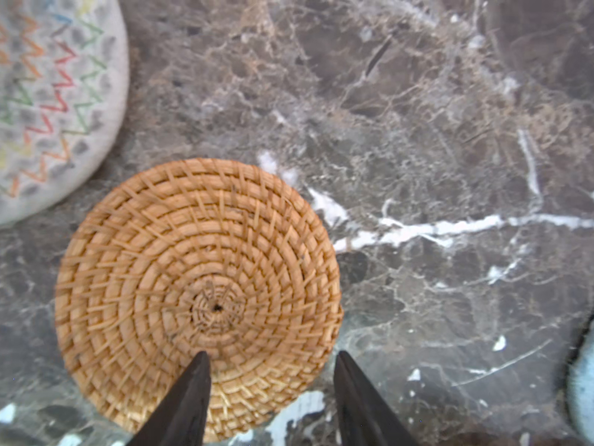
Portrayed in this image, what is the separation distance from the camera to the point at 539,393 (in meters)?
0.16

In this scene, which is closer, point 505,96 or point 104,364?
point 104,364

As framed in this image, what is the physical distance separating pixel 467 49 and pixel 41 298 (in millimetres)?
191

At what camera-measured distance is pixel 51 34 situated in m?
0.07

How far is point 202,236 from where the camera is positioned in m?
0.09

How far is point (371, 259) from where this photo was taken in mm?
116

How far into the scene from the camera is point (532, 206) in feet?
0.45

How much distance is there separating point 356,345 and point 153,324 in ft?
0.29

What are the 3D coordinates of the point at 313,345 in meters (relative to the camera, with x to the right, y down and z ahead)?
(0.006, 0.048, 0.106)

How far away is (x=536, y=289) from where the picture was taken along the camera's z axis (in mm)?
148

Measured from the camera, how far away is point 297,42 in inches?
3.66

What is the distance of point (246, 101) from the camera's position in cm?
9.0

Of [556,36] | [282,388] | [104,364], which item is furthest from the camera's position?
[556,36]

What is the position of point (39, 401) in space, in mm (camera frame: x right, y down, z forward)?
(-95, 62, 83)

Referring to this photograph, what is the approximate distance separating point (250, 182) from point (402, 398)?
0.417 ft

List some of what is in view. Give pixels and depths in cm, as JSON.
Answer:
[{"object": "white woven coaster", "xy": [13, 112], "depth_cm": 6.5}, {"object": "tan rattan coaster", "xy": [197, 297], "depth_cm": 9.2}]

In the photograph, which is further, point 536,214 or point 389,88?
point 536,214

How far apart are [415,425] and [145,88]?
0.19 metres
